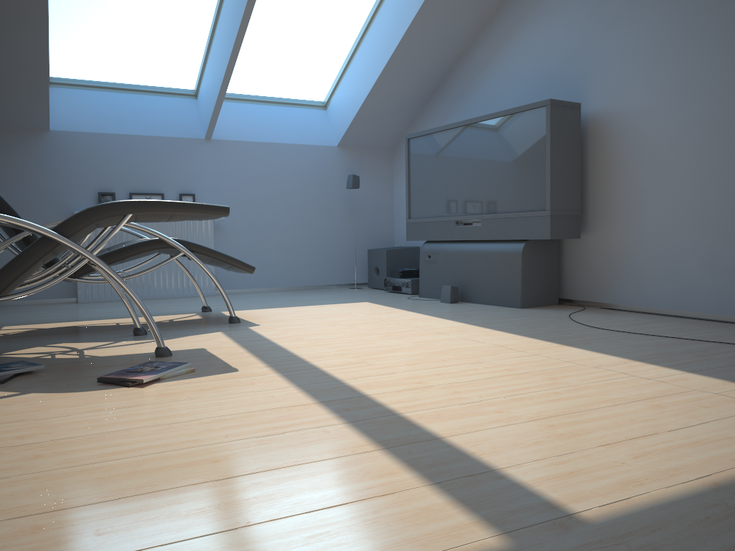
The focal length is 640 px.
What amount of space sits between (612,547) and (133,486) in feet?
3.13

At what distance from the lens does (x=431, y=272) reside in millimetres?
5434

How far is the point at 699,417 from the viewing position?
1794 millimetres

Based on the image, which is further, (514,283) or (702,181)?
(514,283)

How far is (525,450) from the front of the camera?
5.06 feet

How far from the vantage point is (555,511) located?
1.19m

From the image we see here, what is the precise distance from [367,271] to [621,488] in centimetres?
569

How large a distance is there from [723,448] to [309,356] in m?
1.71

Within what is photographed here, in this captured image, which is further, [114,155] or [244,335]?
[114,155]

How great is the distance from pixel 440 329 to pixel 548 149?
5.27 ft

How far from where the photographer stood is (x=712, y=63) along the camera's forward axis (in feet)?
12.1

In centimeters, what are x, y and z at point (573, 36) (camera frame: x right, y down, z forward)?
(150, -174, 463)

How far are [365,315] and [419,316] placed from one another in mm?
370

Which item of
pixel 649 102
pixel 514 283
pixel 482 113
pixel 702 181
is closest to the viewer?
pixel 702 181

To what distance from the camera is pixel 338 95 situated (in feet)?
21.8

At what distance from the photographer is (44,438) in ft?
5.57

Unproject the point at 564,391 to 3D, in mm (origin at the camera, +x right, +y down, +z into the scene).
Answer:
(656, 386, 2119)

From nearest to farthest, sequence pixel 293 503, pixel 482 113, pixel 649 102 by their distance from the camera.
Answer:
pixel 293 503 → pixel 649 102 → pixel 482 113

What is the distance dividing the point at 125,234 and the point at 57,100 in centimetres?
134

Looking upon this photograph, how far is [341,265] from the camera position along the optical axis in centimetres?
681

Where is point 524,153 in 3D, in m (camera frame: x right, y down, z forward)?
(1.12, -0.87, 4.54)

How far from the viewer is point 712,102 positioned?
146 inches

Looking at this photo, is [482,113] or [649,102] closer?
[649,102]
